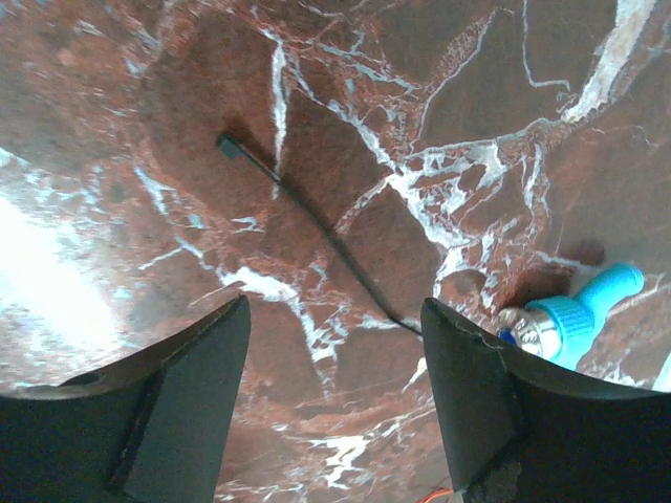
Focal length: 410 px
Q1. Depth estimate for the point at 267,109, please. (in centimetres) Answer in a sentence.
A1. In camera coordinates, the point at 267,109 has a depth of 14.6 cm.

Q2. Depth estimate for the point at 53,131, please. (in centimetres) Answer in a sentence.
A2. The distance from the camera to the point at 53,131 is 13.2 cm.

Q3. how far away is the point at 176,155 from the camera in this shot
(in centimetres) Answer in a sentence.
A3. The z-distance from the camera to the point at 176,155 is 14.7 cm.

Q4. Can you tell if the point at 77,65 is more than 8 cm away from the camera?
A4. Yes.

